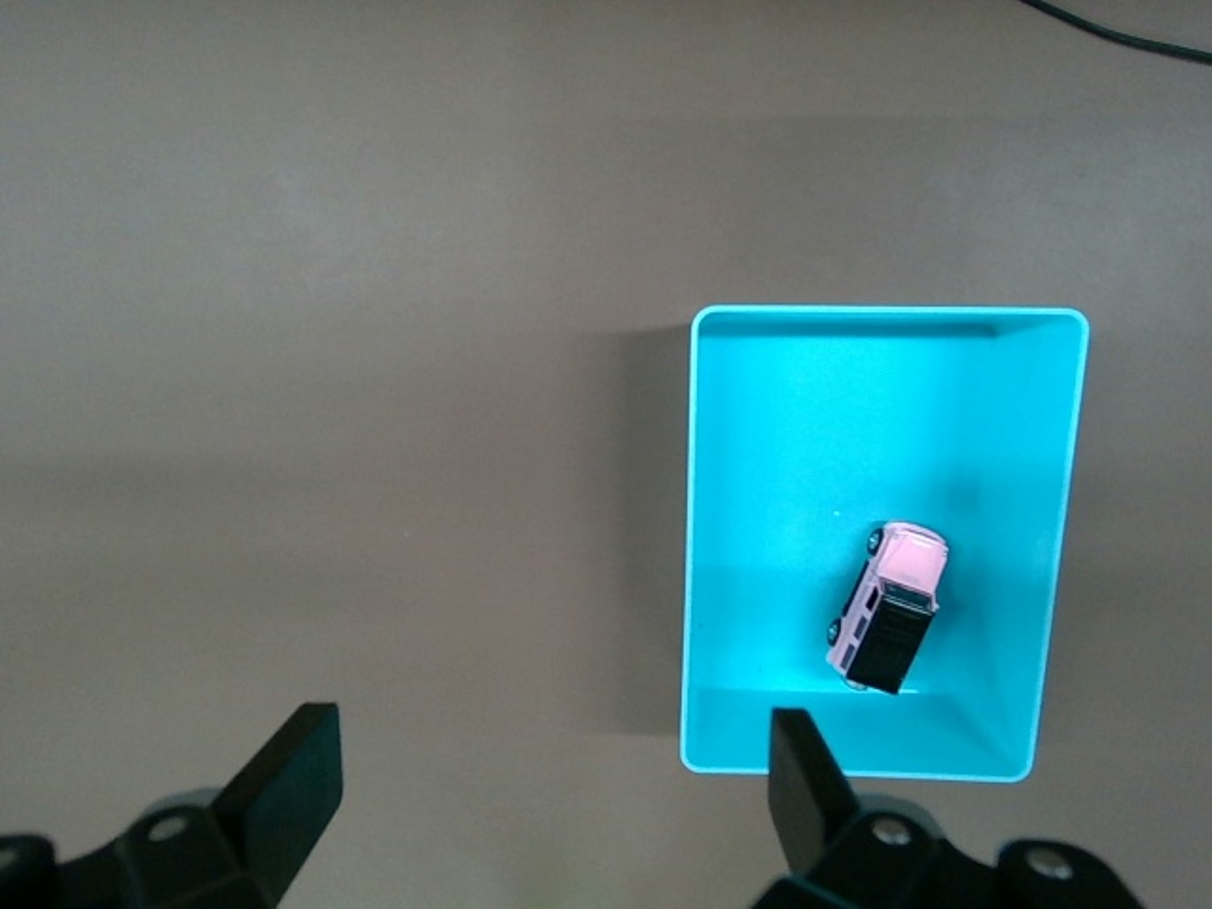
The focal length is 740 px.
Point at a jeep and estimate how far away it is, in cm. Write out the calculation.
Pixel: (892, 608)
Edge pixels: (856, 687), (923, 528)
Size in pixels = √((923 - 856)² + (687 - 528)²) = 173 px
Actual size ≈ 13.1 cm
Depth = focal length · actual size / size in pixels = 740 · 13.1 / 173 = 56.0 cm
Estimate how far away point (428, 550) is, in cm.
60.0
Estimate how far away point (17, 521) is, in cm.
61.4
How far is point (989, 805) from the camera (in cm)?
61.5
